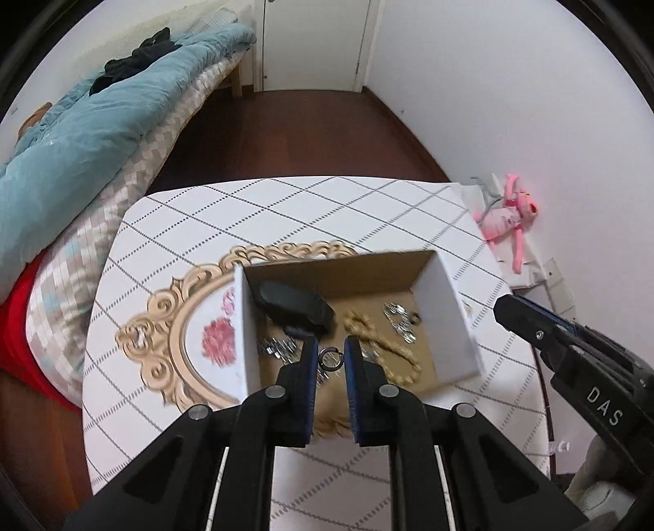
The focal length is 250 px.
Operator: Compare the desk at pixel [286, 213] with the cardboard box at pixel [454, 311]: which one is closer to the camera?
Robot: the cardboard box
Operator: What is the length of the black wristband at pixel [294, 306] at its widest or tallest, whichever is longer? Round it.
Robot: 0.07m
Operator: The tan scrollwork medallion at pixel [172, 327] — depth? Round it.
Robot: 0.22m
